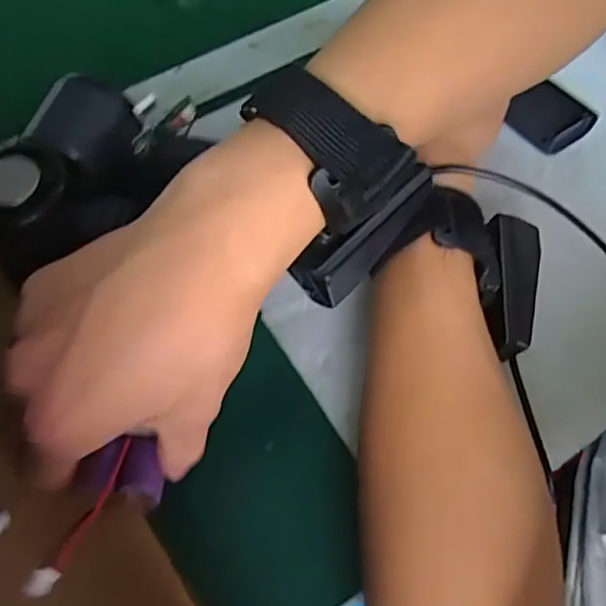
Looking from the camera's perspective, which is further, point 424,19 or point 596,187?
point 596,187

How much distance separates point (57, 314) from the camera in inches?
7.98

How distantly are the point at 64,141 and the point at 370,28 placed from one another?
0.193 metres

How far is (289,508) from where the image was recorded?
0.288 meters

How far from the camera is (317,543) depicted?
27.9 centimetres

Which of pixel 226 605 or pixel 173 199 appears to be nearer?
pixel 173 199

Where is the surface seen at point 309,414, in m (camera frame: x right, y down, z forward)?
(0.004, 0.054, 0.299)

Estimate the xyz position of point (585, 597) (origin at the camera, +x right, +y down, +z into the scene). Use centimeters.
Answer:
(18.8, 19.4, 40.4)

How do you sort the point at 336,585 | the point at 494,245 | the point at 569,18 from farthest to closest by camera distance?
the point at 494,245
the point at 336,585
the point at 569,18

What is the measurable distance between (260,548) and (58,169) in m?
0.220

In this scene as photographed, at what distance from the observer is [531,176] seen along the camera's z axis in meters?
0.349

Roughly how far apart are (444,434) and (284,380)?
0.316 feet

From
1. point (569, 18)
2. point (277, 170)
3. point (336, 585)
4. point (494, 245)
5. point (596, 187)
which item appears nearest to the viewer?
point (277, 170)

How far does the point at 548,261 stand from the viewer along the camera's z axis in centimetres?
31.5

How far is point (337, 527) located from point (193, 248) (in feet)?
0.514

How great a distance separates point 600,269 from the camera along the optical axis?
31.3cm

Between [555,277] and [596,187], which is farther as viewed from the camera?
[596,187]

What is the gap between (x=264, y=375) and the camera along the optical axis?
0.307 metres

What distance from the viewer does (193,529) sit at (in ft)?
0.965

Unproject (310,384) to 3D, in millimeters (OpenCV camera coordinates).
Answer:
(4, 40, 303)

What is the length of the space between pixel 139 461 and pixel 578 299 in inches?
9.08

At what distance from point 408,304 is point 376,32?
0.369 ft

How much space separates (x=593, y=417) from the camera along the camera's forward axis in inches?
11.33
